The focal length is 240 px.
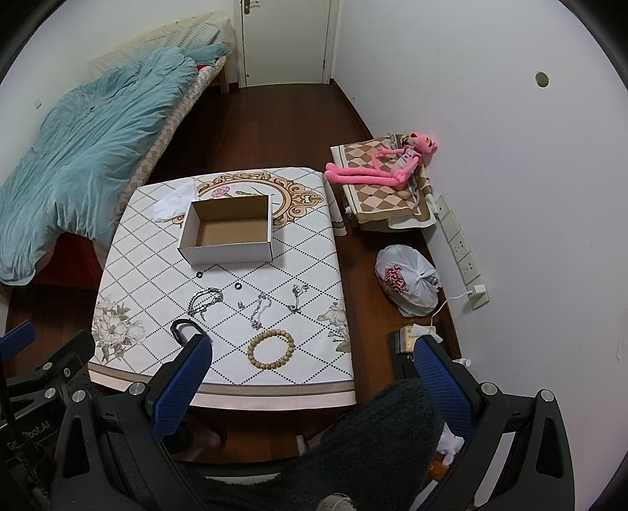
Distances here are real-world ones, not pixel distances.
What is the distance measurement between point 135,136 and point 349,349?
886 millimetres

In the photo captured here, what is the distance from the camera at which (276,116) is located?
5.113 feet

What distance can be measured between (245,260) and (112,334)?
343 mm

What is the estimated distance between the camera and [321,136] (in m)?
1.44

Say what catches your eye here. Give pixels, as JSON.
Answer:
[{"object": "wooden bead bracelet", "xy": [271, 348]}, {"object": "silver chain bracelet", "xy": [204, 300]}]

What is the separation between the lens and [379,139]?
1007 mm

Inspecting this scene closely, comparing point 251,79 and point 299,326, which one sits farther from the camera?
point 251,79

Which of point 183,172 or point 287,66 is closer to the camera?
point 183,172

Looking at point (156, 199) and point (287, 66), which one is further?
point (287, 66)

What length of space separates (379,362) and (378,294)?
0.27 metres

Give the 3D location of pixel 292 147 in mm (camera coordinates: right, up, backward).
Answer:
(-118, 730, -1354)

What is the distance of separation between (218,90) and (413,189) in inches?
85.68

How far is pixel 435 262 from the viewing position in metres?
0.91

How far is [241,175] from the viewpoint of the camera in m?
0.59

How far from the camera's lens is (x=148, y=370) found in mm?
350

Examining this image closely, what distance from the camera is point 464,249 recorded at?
71.5 centimetres

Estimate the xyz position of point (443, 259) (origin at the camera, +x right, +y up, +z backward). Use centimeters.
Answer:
(51.5, 3.0, -84.8)

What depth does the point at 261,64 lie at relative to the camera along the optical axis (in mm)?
1686
